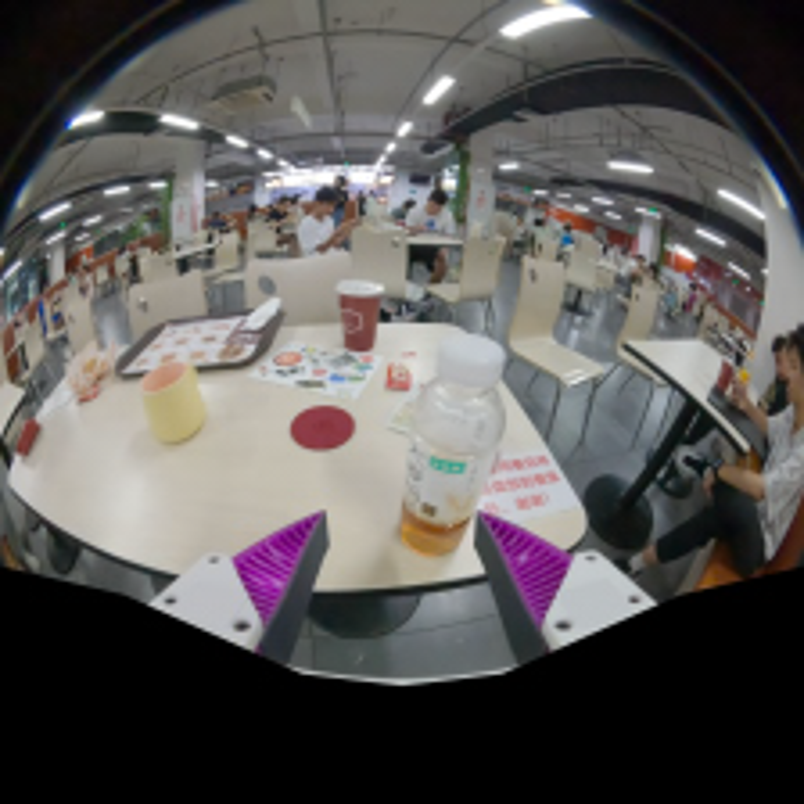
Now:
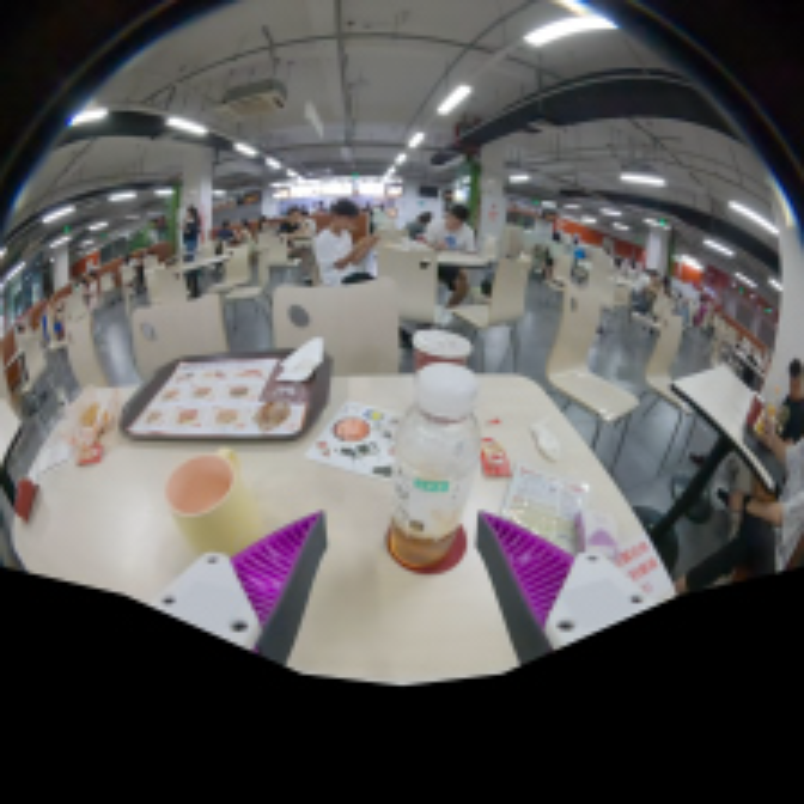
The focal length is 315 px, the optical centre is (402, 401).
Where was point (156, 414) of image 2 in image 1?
[144, 360]
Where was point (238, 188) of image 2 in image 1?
[231, 178]
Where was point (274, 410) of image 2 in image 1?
[233, 349]
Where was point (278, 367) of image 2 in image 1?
[242, 321]
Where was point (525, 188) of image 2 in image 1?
[516, 176]
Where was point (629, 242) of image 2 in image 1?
[622, 231]
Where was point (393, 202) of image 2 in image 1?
[384, 190]
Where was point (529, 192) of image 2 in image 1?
[520, 180]
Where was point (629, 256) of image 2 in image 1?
[622, 245]
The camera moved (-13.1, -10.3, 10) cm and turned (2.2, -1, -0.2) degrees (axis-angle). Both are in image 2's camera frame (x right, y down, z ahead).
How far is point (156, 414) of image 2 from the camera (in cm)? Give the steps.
Same point in image 1: (144, 360)
Lens distortion: too large to triangulate
Estimated depth ~ 45.7 cm
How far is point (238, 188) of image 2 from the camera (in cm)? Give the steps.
Same point in image 1: (231, 178)
Lens distortion: too large to triangulate
Estimated depth ~ 562.1 cm
